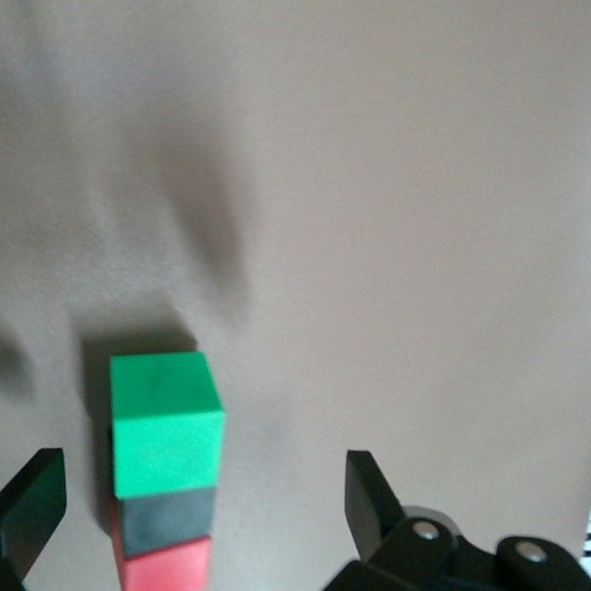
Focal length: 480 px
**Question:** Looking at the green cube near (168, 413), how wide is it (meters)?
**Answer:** 0.034 m

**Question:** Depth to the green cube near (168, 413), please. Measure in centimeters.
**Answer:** 14.2 cm

